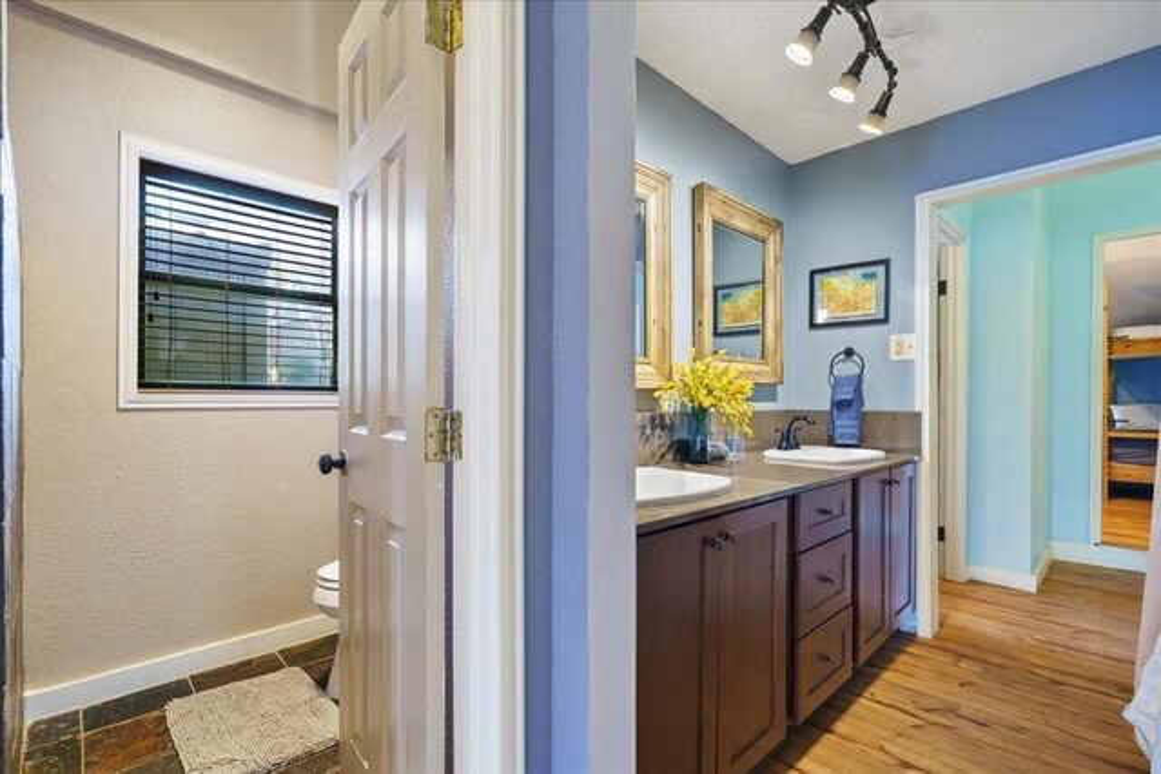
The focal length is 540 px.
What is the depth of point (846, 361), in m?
2.621
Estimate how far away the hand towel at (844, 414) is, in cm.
253.5
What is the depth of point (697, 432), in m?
1.993
